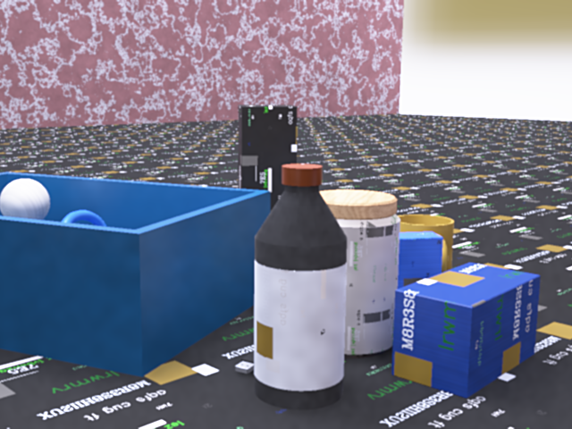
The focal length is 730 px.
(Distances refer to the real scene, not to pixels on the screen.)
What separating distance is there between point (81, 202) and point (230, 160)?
1386 millimetres

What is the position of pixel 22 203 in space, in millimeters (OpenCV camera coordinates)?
(-301, -13, 822)

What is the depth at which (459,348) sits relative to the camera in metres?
0.561

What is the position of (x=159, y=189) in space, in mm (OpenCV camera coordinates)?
(-149, -29, 849)

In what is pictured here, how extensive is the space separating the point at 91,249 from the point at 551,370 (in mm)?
399

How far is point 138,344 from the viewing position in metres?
0.588

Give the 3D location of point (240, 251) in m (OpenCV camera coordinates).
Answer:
(-0.047, 0.038, 0.749)

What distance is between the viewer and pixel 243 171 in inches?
38.41

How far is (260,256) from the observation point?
535mm

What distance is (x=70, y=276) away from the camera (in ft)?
1.982

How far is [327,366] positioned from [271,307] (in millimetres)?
61

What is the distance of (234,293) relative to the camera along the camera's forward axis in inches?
29.24

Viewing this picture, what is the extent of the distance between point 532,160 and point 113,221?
180.0cm

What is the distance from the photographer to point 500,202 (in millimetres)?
1511

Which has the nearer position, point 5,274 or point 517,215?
point 5,274

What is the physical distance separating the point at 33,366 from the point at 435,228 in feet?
1.536

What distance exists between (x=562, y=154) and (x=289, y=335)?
230.0 cm

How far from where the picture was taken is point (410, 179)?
186.5cm

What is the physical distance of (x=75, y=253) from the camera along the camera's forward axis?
1.962 ft
